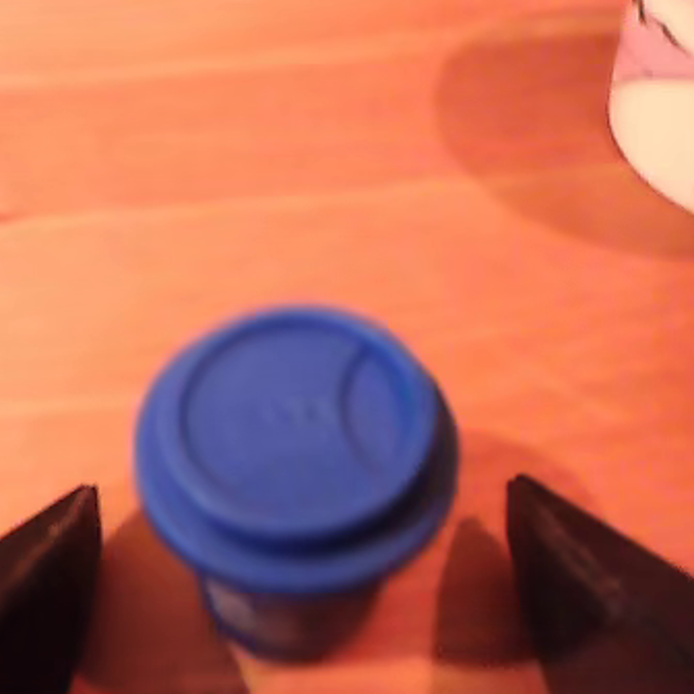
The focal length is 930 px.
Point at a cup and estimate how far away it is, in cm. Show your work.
Location: (300, 438)
Endpoints: (176, 554), (433, 382)
Size in the image = √((433 - 176)² + (554 - 382)²) = 309 px
True size ≈ 3.4 cm
Distance from the camera = focal length × true size / size in the image = 930 × 3.4 / 309 = 10.2 cm
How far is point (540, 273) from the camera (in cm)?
17.4
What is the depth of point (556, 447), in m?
0.15
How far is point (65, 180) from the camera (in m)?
0.19
